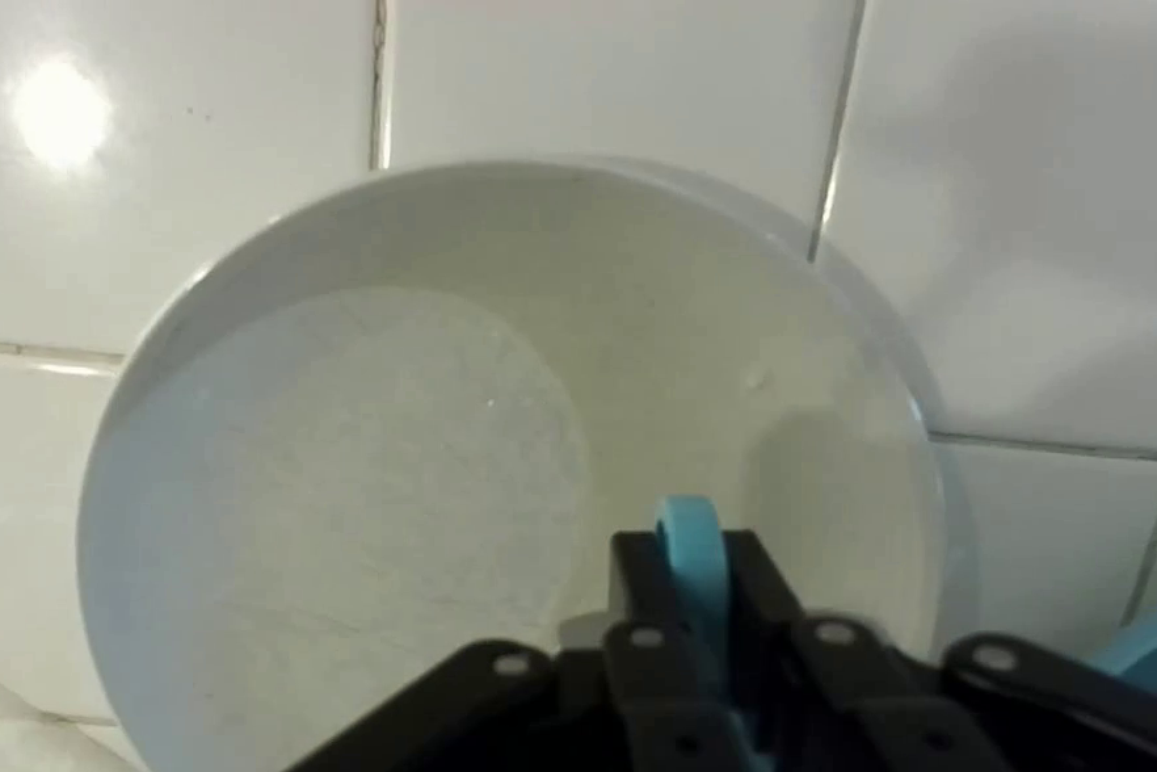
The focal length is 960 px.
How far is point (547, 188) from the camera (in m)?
0.210
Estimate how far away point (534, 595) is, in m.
0.268
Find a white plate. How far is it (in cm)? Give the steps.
Location: (516, 345)
Opposite edges: (78, 546), (883, 358)
Apparent size = sqrt((883 - 78)^2 + (546 - 358)^2) = 827 px
Physical size ≈ 19.9 cm
Depth = focal length * physical size / apparent size = 960 * 19.9 / 827 = 23.1 cm
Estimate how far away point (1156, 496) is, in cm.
26.2
